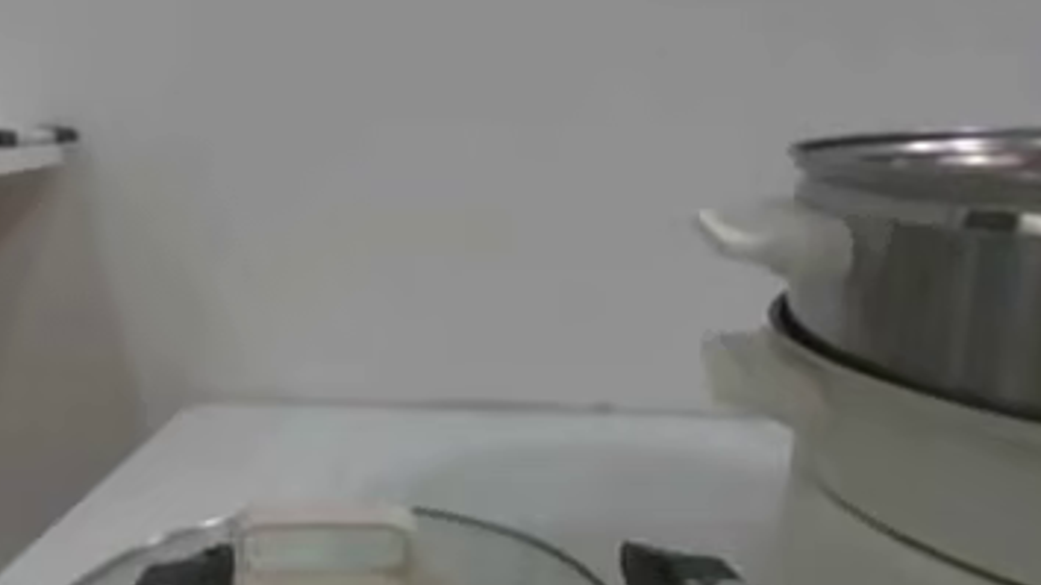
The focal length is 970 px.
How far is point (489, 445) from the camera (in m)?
0.68
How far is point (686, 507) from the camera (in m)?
0.58
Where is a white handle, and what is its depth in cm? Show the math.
Location: (771, 233)
Opposite edges: (707, 239), (851, 239)
Span in the image = 851 - 707 = 144 px
Real span ≈ 4.9 cm
Distance = focal length * real span / span in the image = 970 * 4.9 / 144 = 33.0 cm
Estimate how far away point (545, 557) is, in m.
0.52
